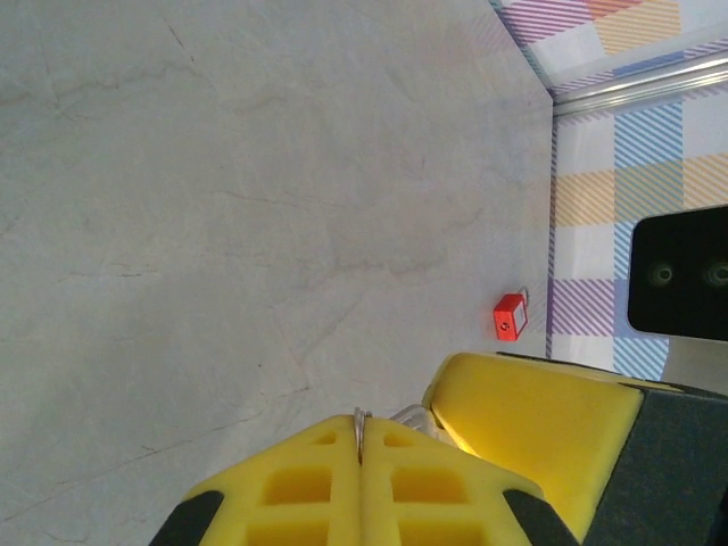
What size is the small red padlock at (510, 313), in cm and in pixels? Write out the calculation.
Physical size ≈ 5.4 cm
Edge pixels: (510, 294), (510, 340)
Size in pixels = 340 − 294 = 46 px
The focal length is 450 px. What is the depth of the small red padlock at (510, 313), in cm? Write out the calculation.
Distance from the camera = focal length × physical size / size in pixels = 450 × 5.4 / 46 = 52.8 cm
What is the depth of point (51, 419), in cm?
16.9
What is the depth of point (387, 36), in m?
0.347
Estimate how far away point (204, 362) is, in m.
0.220
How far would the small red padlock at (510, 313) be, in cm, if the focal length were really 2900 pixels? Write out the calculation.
Distance from the camera = focal length × physical size / size in pixels = 2900 × 5.4 / 46 = 340.4 cm
